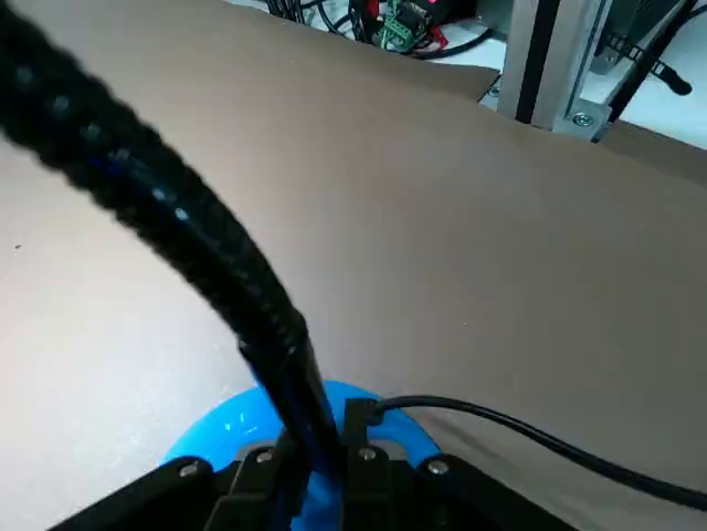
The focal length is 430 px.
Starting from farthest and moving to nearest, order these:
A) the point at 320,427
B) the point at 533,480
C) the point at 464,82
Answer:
the point at 464,82 > the point at 533,480 > the point at 320,427

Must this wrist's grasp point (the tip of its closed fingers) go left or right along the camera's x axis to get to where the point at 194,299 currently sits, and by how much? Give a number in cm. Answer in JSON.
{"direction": "left", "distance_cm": 8.2}

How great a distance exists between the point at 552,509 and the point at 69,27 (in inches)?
23.45

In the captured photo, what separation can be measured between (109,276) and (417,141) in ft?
0.694

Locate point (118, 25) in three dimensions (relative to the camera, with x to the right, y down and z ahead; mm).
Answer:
(-246, -251, 441)

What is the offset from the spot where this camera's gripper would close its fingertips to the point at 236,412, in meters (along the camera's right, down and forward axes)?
(-0.043, 0.009, 0.031)

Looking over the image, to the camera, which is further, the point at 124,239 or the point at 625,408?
the point at 124,239

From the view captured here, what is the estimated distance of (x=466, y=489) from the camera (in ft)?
0.306

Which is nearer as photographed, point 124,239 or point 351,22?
point 124,239

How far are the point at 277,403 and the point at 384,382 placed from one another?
12.4cm

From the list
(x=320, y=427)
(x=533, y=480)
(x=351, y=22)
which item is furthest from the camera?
(x=351, y=22)

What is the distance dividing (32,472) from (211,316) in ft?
0.349

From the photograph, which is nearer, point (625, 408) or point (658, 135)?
point (625, 408)

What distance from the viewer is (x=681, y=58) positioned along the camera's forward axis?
31.0cm

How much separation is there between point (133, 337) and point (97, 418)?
0.142 ft

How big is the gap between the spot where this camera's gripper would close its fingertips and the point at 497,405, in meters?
0.077

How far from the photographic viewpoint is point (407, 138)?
0.933 ft

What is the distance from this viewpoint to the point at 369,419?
0.170 meters

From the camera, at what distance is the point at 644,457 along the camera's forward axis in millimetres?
168

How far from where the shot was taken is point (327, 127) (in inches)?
11.93

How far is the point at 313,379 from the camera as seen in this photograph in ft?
0.266

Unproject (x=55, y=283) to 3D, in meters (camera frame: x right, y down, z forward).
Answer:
(-0.185, 0.010, 0.263)

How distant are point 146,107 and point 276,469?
1.120 feet

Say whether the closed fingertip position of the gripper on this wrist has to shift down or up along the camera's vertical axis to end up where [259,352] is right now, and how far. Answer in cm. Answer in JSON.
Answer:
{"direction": "up", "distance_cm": 4.1}

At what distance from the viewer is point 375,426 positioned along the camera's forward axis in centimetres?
17.2

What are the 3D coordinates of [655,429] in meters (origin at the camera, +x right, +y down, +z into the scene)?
(0.122, 0.066, 0.172)

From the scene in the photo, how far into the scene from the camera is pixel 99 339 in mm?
236
